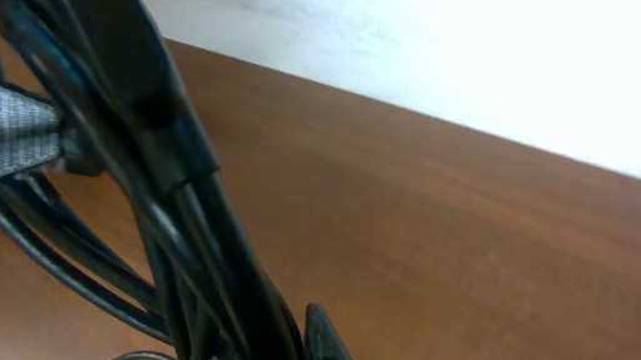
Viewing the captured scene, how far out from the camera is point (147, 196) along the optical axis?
0.241ft

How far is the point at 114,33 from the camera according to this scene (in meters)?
0.070

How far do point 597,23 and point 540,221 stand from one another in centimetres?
22.7

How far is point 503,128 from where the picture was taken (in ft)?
1.956

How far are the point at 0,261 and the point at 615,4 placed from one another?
0.815 meters

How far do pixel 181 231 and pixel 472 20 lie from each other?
530mm

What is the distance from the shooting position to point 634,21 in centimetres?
42.7

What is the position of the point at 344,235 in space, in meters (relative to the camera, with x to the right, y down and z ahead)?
(0.030, 0.070, 0.523)

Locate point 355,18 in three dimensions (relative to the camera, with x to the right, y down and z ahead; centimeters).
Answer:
(5.1, -23.9, 60.4)

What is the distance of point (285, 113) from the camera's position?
2.272 ft

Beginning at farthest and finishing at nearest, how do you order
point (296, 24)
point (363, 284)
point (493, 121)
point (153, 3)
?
point (153, 3)
point (296, 24)
point (493, 121)
point (363, 284)

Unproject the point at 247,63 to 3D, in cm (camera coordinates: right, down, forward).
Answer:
(-14.7, -23.4, 80.9)

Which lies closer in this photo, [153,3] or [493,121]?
[493,121]

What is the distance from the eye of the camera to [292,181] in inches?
23.29

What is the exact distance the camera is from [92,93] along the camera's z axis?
7.3 centimetres

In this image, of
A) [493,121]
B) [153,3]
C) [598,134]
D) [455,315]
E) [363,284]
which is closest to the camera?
[455,315]

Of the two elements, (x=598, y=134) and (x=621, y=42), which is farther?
(x=598, y=134)

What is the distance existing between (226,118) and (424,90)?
13.05 inches

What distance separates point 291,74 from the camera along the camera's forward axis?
30.16 inches

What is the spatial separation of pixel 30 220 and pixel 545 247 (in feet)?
1.672

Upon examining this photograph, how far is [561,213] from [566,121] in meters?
0.122

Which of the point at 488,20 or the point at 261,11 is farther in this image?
the point at 261,11

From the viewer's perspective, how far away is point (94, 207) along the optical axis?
0.597 m
